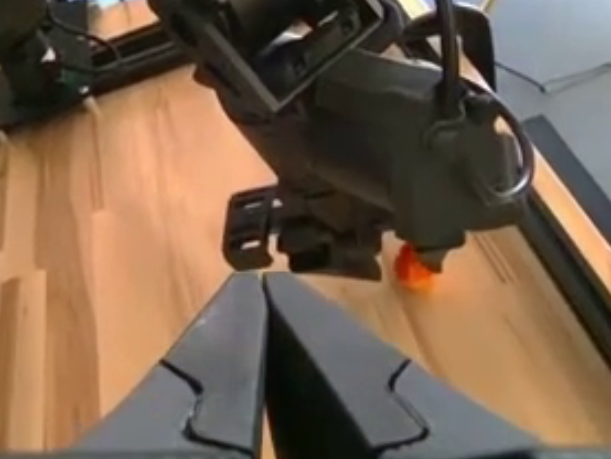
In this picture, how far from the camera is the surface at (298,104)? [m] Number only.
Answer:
0.316
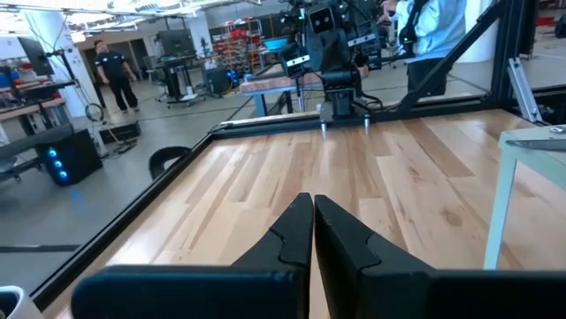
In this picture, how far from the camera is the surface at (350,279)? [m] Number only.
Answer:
0.064
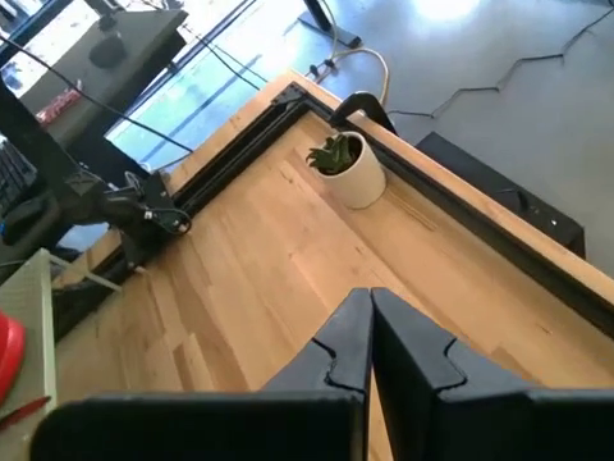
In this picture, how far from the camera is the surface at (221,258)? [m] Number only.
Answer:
0.666
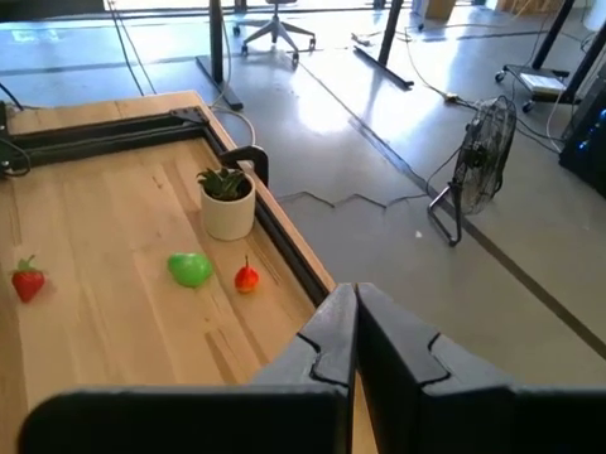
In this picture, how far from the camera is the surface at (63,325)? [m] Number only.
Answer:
0.475
